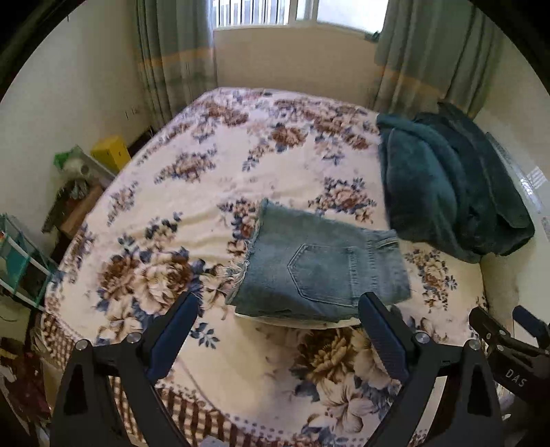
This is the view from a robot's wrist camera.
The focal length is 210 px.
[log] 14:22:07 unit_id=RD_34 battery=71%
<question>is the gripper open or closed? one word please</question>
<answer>open</answer>
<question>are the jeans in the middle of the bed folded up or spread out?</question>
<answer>the jeans are folded up.</answer>
<question>does the point at (328, 314) exceed 210 millimetres in distance from the camera
True or false?</question>
<answer>True</answer>
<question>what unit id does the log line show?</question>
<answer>it's RD_34</answer>
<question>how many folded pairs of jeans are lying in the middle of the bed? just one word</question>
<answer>one</answer>
<question>Give me the depth of the point at (136, 84).</question>
<answer>1290 millimetres.</answer>
<question>the depth at the folded light-blue denim pants at pixel (323, 272)?</question>
<answer>That's 395 millimetres.</answer>
